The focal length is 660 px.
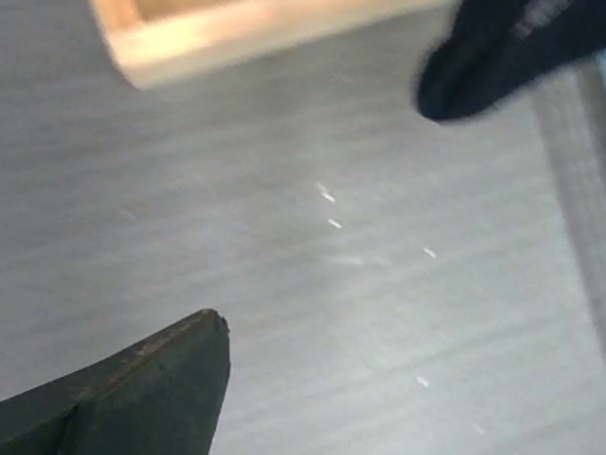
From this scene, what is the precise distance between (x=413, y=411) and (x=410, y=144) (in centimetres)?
15.0

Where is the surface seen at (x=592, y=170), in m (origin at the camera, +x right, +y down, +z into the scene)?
(0.173, -0.034, 0.372)

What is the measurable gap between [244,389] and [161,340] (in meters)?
0.246

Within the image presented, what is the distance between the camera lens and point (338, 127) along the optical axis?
363mm

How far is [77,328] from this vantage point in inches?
14.06

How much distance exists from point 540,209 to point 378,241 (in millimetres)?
98

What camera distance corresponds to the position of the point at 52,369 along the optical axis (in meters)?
0.357

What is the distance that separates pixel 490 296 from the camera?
0.370 metres

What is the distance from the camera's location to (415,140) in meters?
0.366

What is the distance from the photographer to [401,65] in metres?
0.365

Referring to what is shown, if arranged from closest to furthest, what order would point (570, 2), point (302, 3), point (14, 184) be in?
point (570, 2), point (302, 3), point (14, 184)

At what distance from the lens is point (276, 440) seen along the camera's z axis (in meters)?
0.364

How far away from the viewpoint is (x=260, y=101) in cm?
36.0

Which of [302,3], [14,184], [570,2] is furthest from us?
[14,184]

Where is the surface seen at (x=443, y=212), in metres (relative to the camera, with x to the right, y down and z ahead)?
(0.080, -0.009, 0.367)

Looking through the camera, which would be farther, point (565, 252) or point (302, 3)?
point (565, 252)

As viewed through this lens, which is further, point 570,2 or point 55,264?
point 55,264

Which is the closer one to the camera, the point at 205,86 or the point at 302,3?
the point at 302,3

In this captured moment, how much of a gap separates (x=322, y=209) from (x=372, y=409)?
115mm

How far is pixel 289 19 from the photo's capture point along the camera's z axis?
1.015 feet

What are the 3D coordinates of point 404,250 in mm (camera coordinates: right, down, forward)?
(58, 13, 366)

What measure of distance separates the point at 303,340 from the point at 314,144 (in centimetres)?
10.6

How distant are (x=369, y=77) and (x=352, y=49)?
0.67 inches
